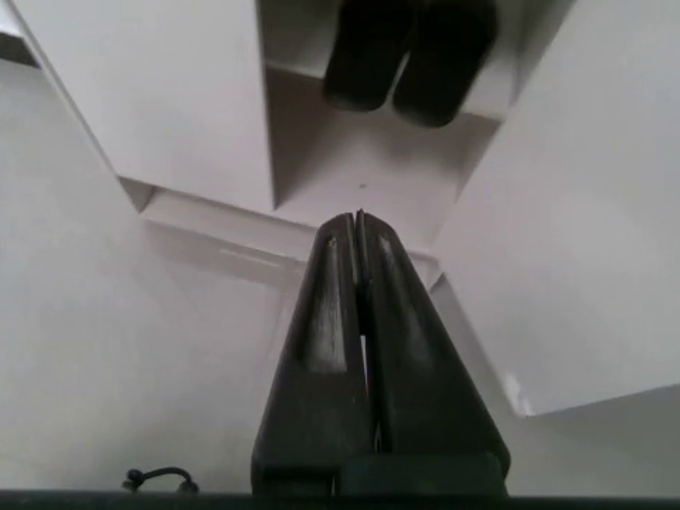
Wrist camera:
**distance camera the surface at (302, 197)**
About 27.8 inches from the camera.

**Which of the surface at (102, 23) and the surface at (299, 220) is the camera farther from?**
My answer is the surface at (299, 220).

**Tell me the distance between the camera and the surface at (415, 149).**
The surface at (415, 149) sits about 29.2 inches away.

**The surface at (588, 425) — depth?**
Depth: 29.3 inches.

